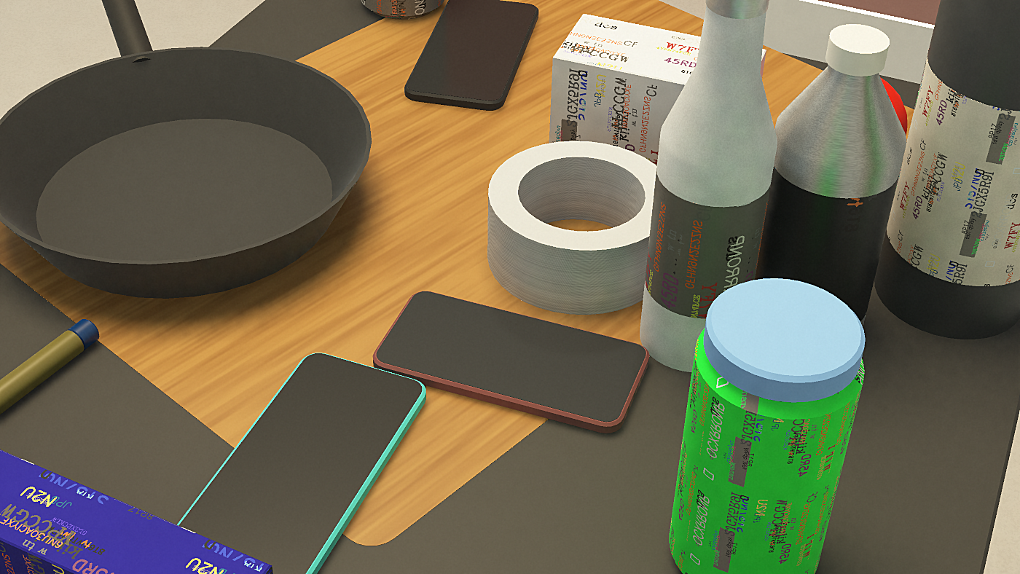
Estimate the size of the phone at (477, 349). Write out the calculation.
Real size ≈ 14.5 cm
Endpoints: (391, 326), (635, 392)
Size in the image = √((635 - 391)² + (392 - 326)²) = 253 px
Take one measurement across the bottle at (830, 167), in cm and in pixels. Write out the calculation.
Real size ≈ 6.4 cm
Endpoints: (775, 154), (896, 183)
Size in the image = √((896 - 775)² + (183 - 154)²) = 124 px
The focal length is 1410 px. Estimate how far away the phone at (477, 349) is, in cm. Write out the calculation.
Distance from the camera = focal length × real size / size in the image = 1410 × 14.5 / 253 = 80.8 cm
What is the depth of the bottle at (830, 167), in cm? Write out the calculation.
Distance from the camera = focal length × real size / size in the image = 1410 × 6.4 / 124 = 72.8 cm
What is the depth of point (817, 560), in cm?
66.6
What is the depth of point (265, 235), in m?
0.873
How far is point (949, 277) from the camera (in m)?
0.792
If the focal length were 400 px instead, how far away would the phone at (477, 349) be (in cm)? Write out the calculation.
Distance from the camera = focal length × real size / size in the image = 400 × 14.5 / 253 = 22.9 cm
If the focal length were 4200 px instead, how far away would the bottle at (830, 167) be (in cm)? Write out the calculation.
Distance from the camera = focal length × real size / size in the image = 4200 × 6.4 / 124 = 216.8 cm
